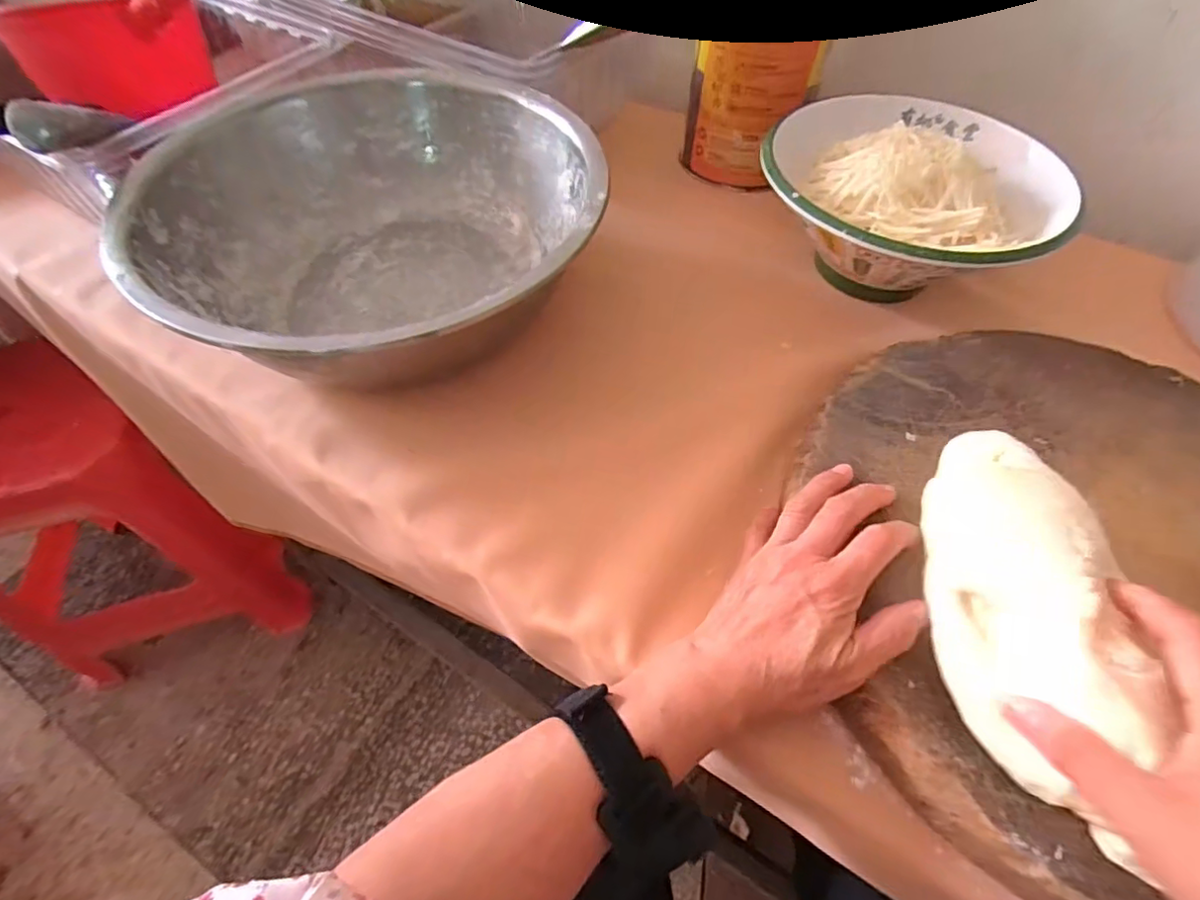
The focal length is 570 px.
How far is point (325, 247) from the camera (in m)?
0.387
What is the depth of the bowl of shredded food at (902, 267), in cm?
47.3
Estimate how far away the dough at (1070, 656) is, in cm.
26.4
